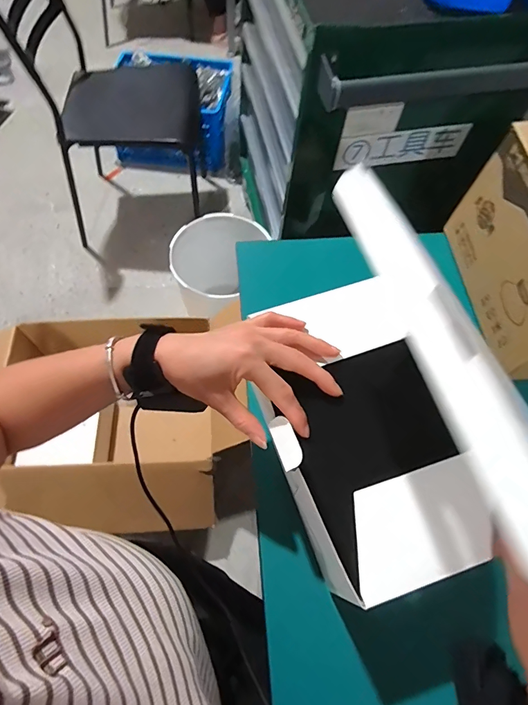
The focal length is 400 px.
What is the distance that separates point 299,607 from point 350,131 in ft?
2.548

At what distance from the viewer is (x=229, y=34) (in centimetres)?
195.5

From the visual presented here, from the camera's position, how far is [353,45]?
0.653 meters

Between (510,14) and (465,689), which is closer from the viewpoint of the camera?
(465,689)

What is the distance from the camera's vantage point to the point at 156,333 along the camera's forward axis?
1.178ft

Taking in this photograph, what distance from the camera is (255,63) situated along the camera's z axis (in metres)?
1.100

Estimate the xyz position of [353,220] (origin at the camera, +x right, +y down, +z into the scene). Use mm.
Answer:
(58, -88, 272)

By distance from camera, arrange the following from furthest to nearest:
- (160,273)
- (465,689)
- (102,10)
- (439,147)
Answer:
(102,10), (160,273), (439,147), (465,689)

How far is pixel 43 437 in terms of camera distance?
15.28 inches

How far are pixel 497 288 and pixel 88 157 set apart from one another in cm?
159.0

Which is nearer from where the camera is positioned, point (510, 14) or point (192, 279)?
point (510, 14)

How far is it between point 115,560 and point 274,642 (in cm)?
21.6

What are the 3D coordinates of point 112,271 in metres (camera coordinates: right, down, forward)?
(-0.580, -0.308, 1.464)

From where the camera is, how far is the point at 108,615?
0.238m

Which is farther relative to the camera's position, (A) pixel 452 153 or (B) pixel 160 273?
(B) pixel 160 273

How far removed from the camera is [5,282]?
5.032 feet

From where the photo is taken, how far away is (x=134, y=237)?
151.3 centimetres

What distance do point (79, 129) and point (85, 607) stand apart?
1.303 metres

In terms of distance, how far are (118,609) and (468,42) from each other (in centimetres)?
91.6

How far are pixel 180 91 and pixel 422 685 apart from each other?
1528 mm

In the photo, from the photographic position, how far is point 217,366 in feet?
1.087

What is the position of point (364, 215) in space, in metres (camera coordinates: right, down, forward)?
(0.064, -0.090, 0.270)

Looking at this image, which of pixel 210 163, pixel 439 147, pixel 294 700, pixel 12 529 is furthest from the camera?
pixel 210 163
